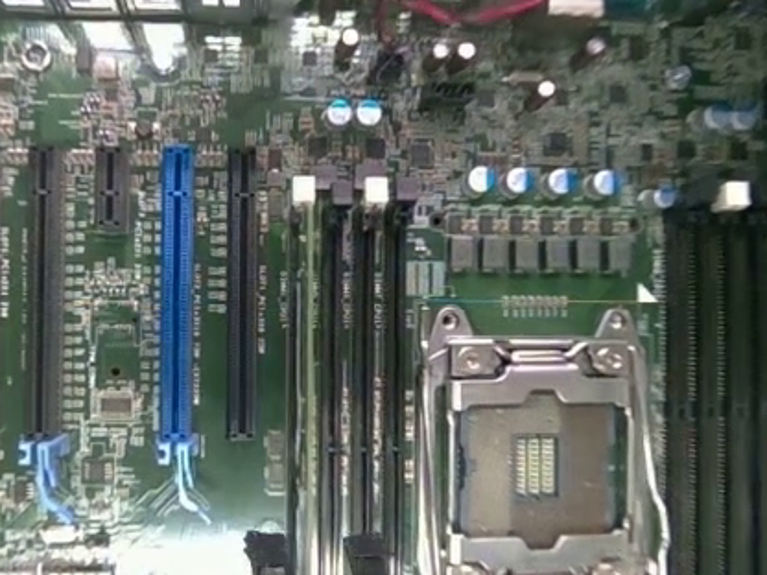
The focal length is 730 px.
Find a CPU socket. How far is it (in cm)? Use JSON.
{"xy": [535, 463], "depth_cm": 23.4}
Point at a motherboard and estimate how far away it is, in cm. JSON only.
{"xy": [303, 279], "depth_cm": 23.3}
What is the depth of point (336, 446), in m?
0.232
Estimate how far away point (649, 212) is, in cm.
24.1
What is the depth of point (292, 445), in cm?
23.2
